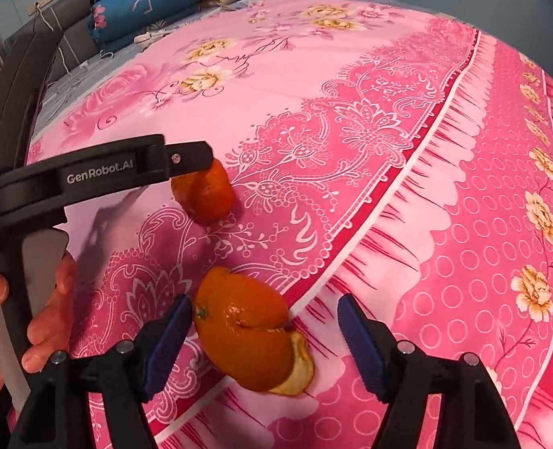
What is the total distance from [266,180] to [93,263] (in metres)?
0.16

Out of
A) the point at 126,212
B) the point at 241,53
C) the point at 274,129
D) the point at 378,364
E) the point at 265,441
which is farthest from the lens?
the point at 241,53

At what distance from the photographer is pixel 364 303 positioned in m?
0.13

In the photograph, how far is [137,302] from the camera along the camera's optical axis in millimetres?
140

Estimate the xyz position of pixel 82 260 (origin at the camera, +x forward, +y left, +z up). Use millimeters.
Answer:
(168, 171, -31)

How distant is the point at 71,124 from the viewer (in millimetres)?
365

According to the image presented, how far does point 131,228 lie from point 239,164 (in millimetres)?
105

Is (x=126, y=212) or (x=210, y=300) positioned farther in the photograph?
(x=126, y=212)

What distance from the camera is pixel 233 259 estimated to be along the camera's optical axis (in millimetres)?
153

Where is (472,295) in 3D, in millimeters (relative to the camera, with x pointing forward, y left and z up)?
(113, -121, -42)

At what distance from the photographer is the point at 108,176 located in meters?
0.08

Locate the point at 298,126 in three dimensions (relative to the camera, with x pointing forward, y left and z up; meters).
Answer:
(0.213, -0.020, 0.088)

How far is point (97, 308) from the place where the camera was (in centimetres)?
14.0

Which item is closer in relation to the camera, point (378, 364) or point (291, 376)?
point (378, 364)

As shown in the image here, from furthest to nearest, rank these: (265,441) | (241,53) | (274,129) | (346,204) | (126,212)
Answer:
(241,53)
(274,129)
(126,212)
(346,204)
(265,441)

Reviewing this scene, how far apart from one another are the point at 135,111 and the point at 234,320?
1.177 feet

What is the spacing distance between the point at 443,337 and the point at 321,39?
0.44m

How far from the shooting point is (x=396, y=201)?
0.16 meters

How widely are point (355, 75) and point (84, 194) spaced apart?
296 millimetres

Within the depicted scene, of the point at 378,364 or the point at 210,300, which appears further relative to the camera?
the point at 210,300

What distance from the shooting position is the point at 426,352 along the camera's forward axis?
104mm

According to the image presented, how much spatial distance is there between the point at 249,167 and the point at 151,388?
16.8 cm

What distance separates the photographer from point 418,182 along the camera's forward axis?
0.16 m
